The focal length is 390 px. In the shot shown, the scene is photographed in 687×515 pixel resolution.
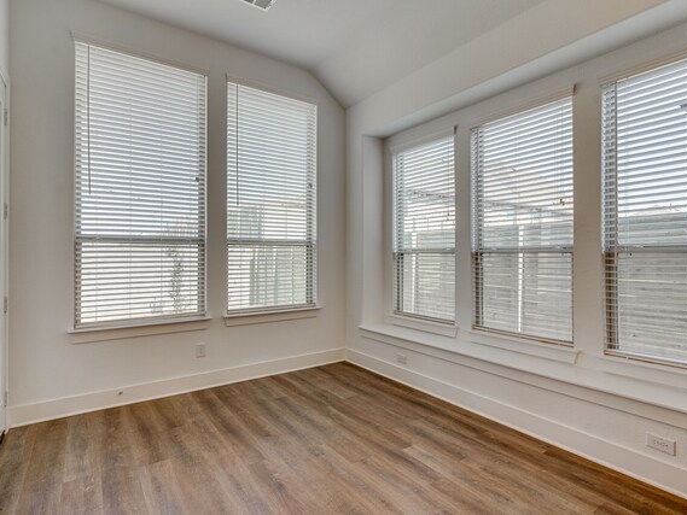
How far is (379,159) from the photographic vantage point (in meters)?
4.61

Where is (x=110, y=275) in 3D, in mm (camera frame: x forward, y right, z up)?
(3337, -1970, -154)

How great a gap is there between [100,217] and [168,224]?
0.52m

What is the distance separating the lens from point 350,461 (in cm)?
249

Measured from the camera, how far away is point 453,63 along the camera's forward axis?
10.9 ft

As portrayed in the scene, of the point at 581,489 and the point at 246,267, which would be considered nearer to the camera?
the point at 581,489

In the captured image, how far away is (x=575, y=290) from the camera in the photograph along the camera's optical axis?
2.77 metres

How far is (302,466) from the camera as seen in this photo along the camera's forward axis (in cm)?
244

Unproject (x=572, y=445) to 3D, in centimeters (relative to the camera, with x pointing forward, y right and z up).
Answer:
(259, 151, -124)

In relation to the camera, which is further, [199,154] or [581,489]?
[199,154]

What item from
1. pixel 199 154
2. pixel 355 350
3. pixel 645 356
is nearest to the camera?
pixel 645 356

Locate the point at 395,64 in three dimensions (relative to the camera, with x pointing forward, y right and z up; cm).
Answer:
(377, 50, 185)

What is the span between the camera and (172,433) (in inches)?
113

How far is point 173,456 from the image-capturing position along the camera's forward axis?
8.37ft

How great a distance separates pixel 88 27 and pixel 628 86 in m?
4.07

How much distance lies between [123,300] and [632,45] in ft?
13.8

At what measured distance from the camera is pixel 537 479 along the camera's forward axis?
7.45ft

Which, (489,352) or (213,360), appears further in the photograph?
(213,360)

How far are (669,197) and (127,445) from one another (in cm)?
384

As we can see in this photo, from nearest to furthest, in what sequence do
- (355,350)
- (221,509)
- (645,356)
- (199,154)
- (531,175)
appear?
(221,509)
(645,356)
(531,175)
(199,154)
(355,350)

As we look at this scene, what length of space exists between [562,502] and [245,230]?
3311 mm

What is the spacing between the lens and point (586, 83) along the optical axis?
2735 mm

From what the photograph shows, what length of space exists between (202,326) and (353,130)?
2.74 m
